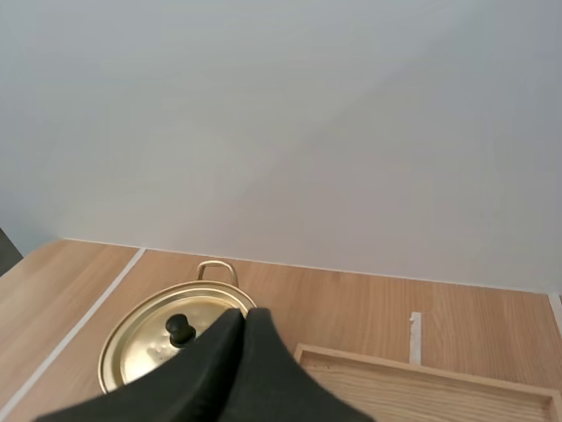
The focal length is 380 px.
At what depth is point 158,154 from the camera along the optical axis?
1.709 feet

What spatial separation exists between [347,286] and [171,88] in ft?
1.123

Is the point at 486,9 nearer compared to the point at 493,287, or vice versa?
the point at 486,9

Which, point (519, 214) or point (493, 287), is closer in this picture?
point (519, 214)

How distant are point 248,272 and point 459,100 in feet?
1.197

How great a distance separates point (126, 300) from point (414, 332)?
40.5 centimetres

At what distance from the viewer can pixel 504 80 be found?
346 mm

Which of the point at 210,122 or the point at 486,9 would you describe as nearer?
the point at 486,9

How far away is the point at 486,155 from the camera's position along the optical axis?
0.390 metres

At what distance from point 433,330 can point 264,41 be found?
0.379m

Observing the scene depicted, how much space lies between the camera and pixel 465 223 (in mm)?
444

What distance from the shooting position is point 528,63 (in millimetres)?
333

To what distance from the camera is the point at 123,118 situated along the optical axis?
19.68 inches

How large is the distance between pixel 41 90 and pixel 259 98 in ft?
1.008

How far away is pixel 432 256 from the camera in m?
0.486

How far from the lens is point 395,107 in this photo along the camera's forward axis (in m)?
0.390

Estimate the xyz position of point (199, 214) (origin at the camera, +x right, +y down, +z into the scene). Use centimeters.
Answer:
(-12.1, 0.5, 56.7)

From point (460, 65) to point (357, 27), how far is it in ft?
0.334

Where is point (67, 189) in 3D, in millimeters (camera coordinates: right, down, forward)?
(-347, -34, 620)

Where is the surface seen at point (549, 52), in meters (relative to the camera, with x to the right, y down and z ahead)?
(0.233, -0.138, 0.324)

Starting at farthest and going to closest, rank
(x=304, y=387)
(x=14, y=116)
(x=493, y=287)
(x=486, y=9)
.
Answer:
1. (x=14, y=116)
2. (x=493, y=287)
3. (x=486, y=9)
4. (x=304, y=387)

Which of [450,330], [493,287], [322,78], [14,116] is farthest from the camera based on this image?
[14,116]

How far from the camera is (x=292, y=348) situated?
1.487 feet
